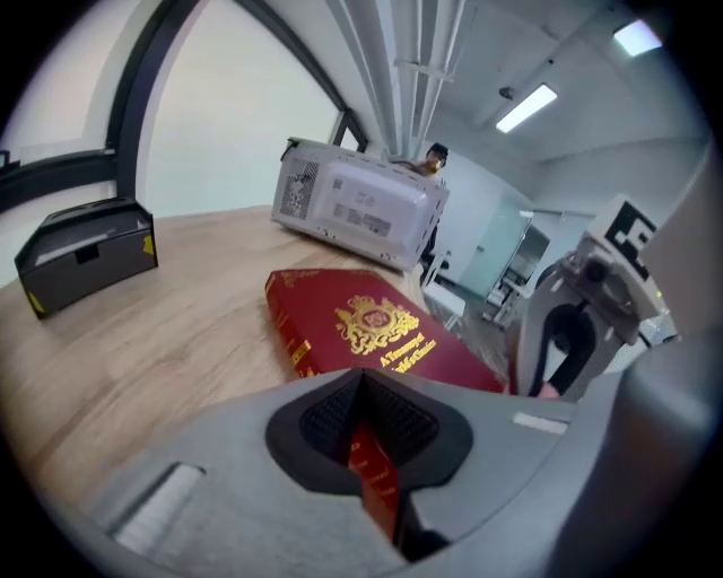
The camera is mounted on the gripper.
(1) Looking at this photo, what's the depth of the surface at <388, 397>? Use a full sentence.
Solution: From the viewpoint of this photo, the surface at <388, 397> is 8.0 centimeters away.
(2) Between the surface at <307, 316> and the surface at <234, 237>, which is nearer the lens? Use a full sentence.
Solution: Comparing the surface at <234, 237> and the surface at <307, 316>, the smaller distance from the camera belongs to the surface at <307, 316>.
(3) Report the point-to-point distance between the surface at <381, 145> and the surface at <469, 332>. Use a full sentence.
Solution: The vector from the surface at <381, 145> to the surface at <469, 332> has a length of 298.6 centimeters.
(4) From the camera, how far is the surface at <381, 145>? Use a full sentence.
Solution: The estimated depth of the surface at <381, 145> from the camera is 212.5 centimeters.
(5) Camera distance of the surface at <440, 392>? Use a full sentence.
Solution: The camera sees the surface at <440, 392> at a depth of 7.0 centimeters.
